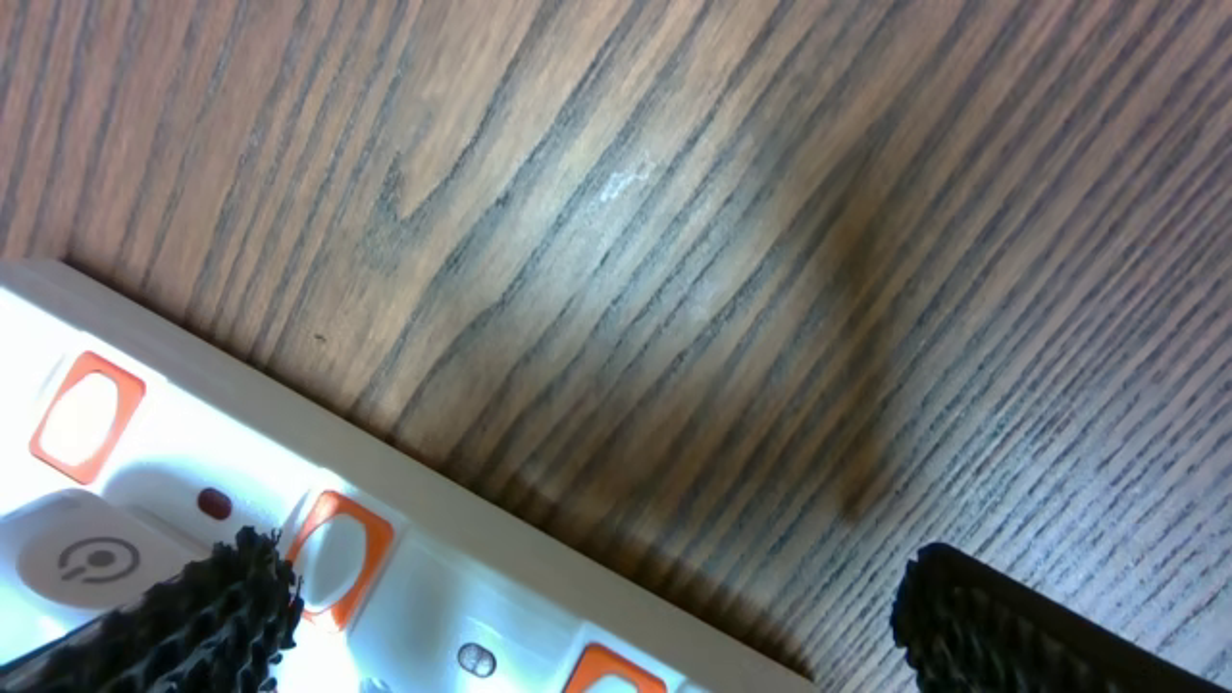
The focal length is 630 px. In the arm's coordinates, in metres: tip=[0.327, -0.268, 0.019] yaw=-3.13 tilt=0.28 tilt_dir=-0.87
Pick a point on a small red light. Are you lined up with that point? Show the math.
Small red light: at (212, 501)
Going straight down, the gripper lands at: (635, 495)
Gap right in the picture ~ -0.073 m
Gap up in the picture ~ 0.002 m
Picture right, in the arm's axes = (cos(yaw), sin(yaw)) = (cos(-3.13), sin(-3.13)) = (-1.000, -0.012)
Picture up, in the arm's axes = (-sin(yaw), cos(yaw)) = (0.012, -1.000)
Move = gap right * picture right + gap up * picture up = -0.073 * (-1.000, -0.012) + 0.002 * (0.012, -1.000) = (0.073, -0.001) m
Target = tip + move = (0.327, -0.268) + (0.073, -0.001) = (0.400, -0.269) m
Length of the move = sqrt(0.073**2 + (-0.001)**2) = 0.073 m
Lined up (within 0.02 m)? 0.073 >= 0.02, so no
